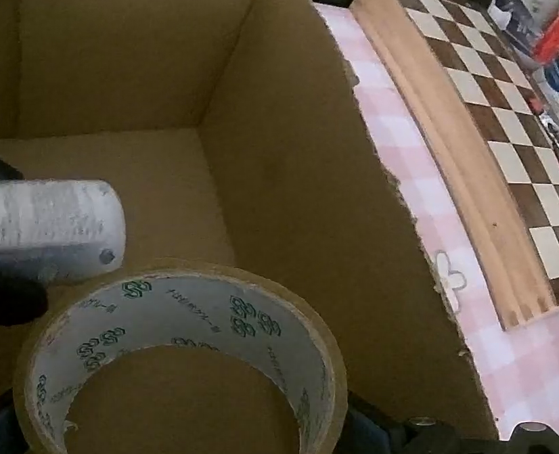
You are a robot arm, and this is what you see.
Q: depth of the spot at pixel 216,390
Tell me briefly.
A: 0.206 meters or so.
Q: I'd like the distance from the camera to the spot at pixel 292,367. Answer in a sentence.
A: It's 0.145 meters away.
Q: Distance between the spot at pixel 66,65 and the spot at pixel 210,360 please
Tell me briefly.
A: About 0.142 meters, straight-line.
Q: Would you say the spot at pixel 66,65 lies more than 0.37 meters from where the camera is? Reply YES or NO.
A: NO.
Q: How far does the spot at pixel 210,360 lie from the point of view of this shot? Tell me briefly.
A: 0.212 meters, roughly.
